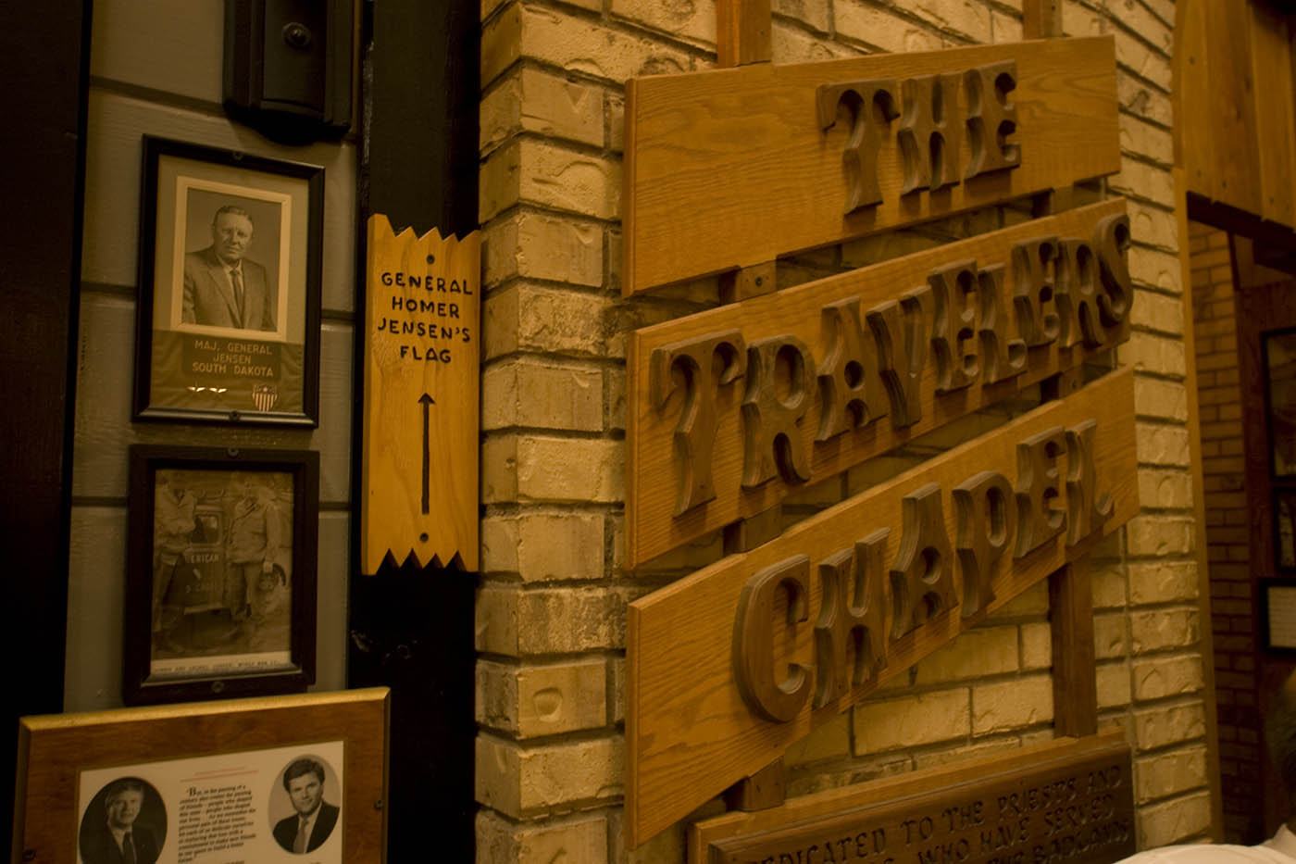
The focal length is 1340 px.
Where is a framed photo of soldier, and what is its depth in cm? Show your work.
Position in the image: (229, 287)
Edge pixels: (223, 152), (230, 421)
Apparent size = sqrt((230 - 223)**2 + (421 - 152)**2) = 269 px
Actual size ~ 27.2 cm
Depth = focal length * actual size / apparent size = 1340 * 27.2 / 269 = 135.5 cm
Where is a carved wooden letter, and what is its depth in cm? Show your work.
Position in the image: (699, 404)
Edge pixels: (683, 511), (703, 336)
Apparent size = sqrt((703 - 683)**2 + (511 - 336)**2) = 176 px
Actual size ~ 19.0 cm
Depth = focal length * actual size / apparent size = 1340 * 19.0 / 176 = 144.7 cm
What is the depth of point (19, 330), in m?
1.243
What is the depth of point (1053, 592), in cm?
186.4
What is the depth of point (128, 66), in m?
1.331
